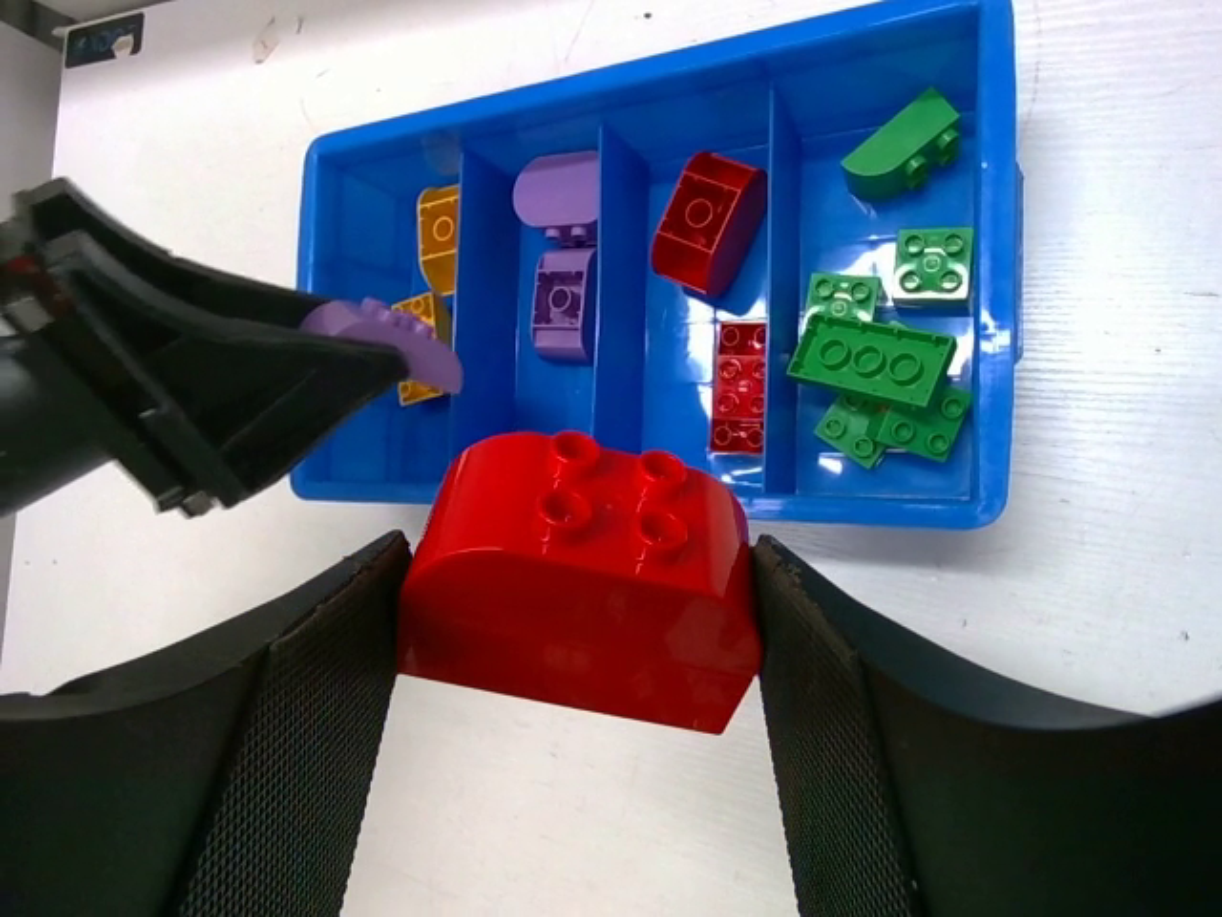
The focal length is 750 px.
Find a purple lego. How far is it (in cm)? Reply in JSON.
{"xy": [367, 323], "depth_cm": 30.3}
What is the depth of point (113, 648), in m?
0.607
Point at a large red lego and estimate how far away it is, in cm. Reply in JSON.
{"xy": [579, 577], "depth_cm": 12.0}
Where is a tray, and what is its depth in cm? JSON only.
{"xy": [778, 100], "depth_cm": 32.5}
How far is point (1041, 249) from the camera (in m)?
0.329
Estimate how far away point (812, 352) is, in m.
0.336
